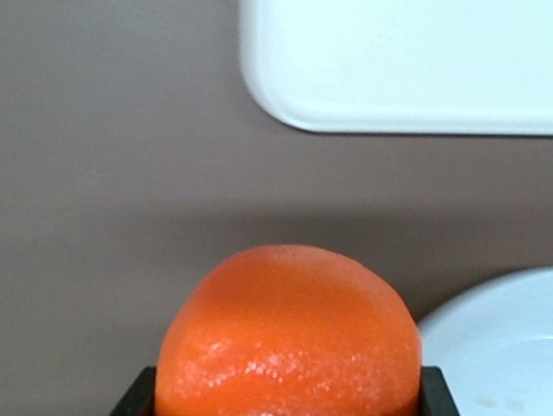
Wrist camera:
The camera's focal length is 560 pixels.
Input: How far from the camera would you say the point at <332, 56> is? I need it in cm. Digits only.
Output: 27.3
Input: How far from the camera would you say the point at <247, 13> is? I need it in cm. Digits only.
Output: 27.1
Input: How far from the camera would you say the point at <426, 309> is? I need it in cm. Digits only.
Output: 30.4
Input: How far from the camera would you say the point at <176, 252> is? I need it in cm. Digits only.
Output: 29.2
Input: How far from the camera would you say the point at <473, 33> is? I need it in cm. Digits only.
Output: 27.4
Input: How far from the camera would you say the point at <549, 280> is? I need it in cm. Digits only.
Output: 27.2
